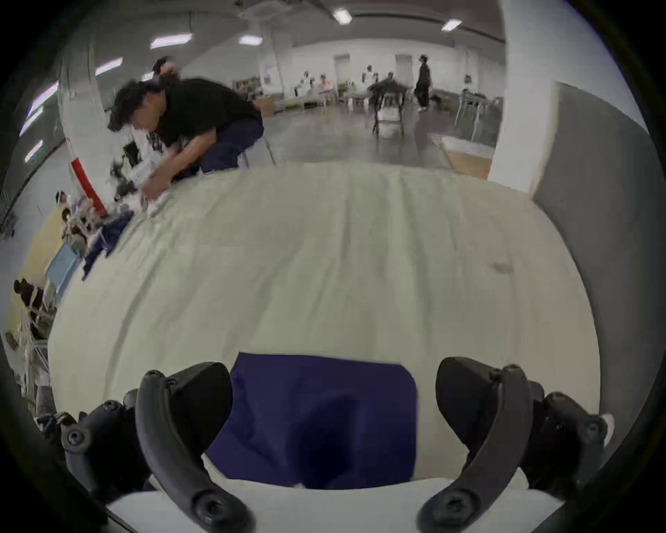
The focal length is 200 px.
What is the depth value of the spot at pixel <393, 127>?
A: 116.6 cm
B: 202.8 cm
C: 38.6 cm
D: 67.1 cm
B
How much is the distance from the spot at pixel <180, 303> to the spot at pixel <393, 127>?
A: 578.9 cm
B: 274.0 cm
B
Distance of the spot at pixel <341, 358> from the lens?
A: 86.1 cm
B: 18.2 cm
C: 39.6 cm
B
